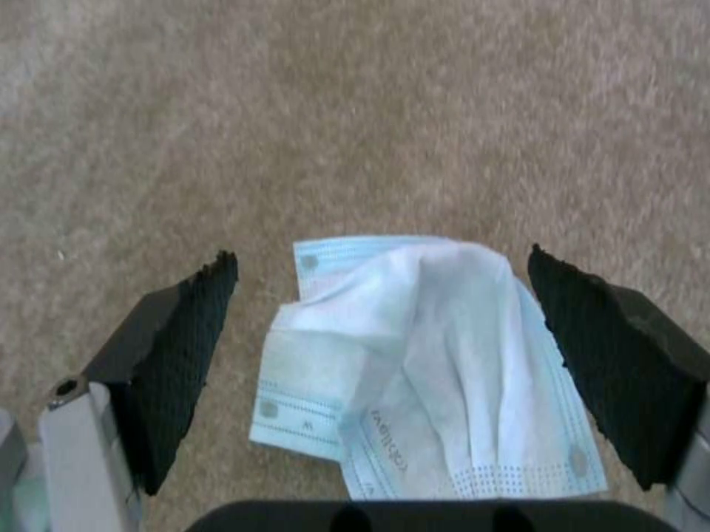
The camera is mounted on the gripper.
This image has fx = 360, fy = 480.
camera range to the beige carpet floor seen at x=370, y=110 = 22cm.
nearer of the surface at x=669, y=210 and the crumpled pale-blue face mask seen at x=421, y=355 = The crumpled pale-blue face mask seen at x=421, y=355.
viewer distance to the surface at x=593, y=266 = 17cm.
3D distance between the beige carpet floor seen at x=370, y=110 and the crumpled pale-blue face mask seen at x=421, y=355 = 12cm.
